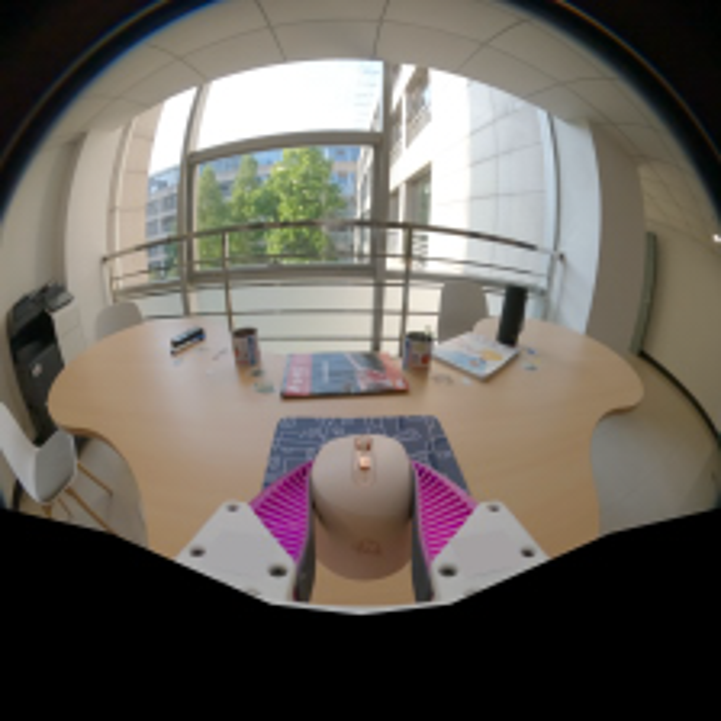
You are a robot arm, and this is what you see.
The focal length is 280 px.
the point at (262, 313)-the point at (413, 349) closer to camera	The point at (413, 349).
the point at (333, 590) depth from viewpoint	0.23 m.
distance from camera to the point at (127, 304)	1.23 m.
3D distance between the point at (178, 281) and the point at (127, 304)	0.75 m.
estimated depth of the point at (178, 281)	1.90 m.
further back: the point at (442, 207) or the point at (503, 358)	The point at (442, 207).
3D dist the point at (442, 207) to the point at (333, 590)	2.47 m.
